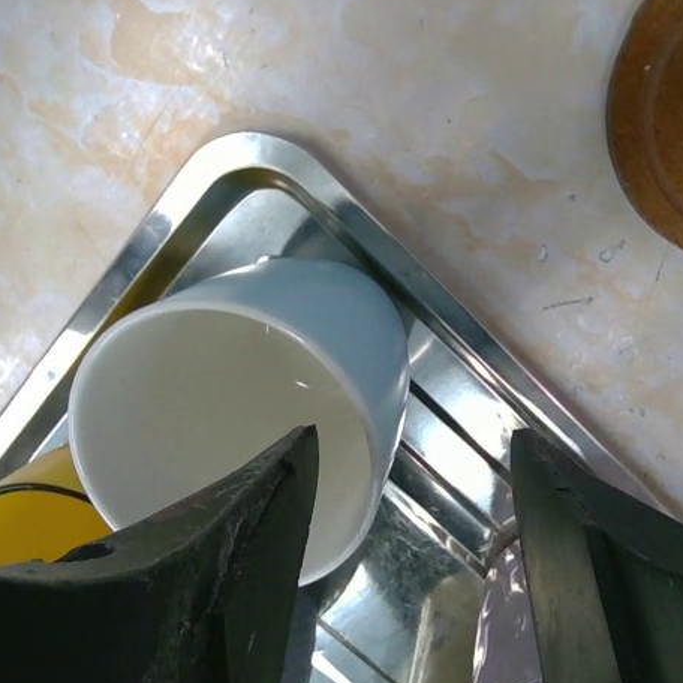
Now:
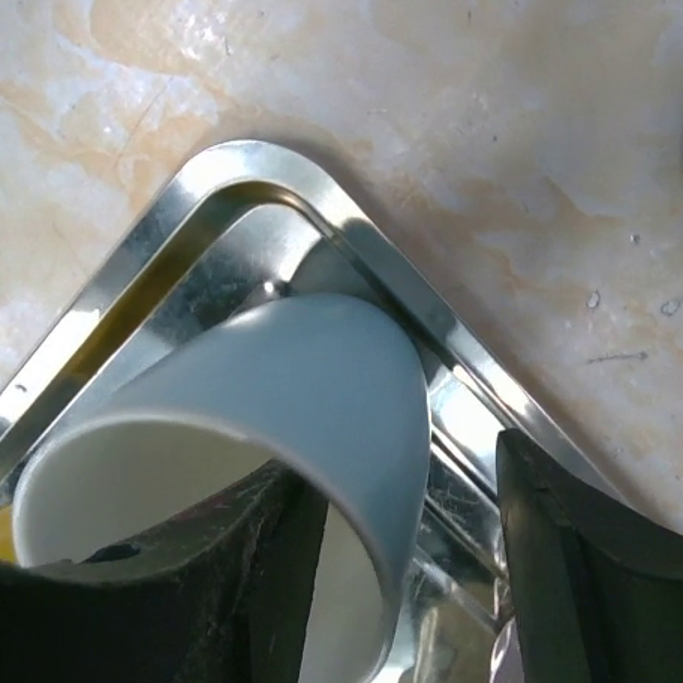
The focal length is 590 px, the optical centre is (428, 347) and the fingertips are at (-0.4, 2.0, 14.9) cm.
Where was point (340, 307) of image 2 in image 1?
[327, 265]
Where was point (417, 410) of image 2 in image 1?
[398, 360]
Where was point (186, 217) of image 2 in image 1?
[192, 204]
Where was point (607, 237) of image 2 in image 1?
[548, 197]
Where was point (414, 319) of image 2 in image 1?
[392, 280]
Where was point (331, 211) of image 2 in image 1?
[316, 189]
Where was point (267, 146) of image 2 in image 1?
[261, 136]
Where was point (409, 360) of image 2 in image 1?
[389, 314]
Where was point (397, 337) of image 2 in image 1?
[378, 294]
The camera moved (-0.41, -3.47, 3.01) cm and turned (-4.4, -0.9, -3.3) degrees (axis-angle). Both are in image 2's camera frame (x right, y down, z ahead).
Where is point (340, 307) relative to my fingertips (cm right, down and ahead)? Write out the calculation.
In image 1: (327, 265)
Lens distortion: small
With the camera's turn undone = (327, 265) rotated by (4.4, 0.9, 3.3) degrees = (341, 213)
Disparity in y = 213 - 307 = -94 px
Pixels from centre = 213 - 347 = -134 px
Depth = (focal length * move down - pixels from centre * move ahead) / disparity = (590 * (-3.47) - (-134) * 3.01) / (-94) = (-2047.3 - (-403.34)) / (-94) = -1643.96 / (-94) = 17.5 cm
Right of the camera = (x - centre x) * depth / focal length = (340 - 428) * 17.5 / 590 = -2.6 cm
Down from the camera = (y - centre y) * depth / focal length = (307 - 347) * 17.5 / 590 = -1.2 cm
From the fingertips = (right, down, depth) - fingertips = (-2.6, -1.2, 17.5) - (-0.4, 2.0, 14.9) = (-2.2, -3.2, 2.6) cm
Would the fingertips close on that exact spot? no
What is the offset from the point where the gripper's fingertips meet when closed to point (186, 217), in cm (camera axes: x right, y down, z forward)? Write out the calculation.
In image 1: (192, 204)
Lens distortion: small
With the camera's turn undone = (192, 204) rotated by (4.4, 0.9, 3.3) degrees = (208, 143)
Disparity in y = 143 - 217 = -74 px
Pixels from centre = 143 - 347 = -204 px
Depth = (focal length * move down - pixels from centre * move ahead) / disparity = (590 * (-3.47) - (-204) * 3.01) / (-74) = (-2047.3 - (-614.04)) / (-74) = -1433.26 / (-74) = 19.4 cm
Right of the camera = (x - centre x) * depth / focal length = (186 - 428) * 19.4 / 590 = -8.0 cm
Down from the camera = (y - centre y) * depth / focal length = (217 - 347) * 19.4 / 590 = -4.3 cm
From the fingertips = (right, down, depth) - fingertips = (-8.0, -4.3, 19.4) - (-0.4, 2.0, 14.9) = (-7.6, -6.3, 4.5) cm
Would the fingertips close on that exact spot? no
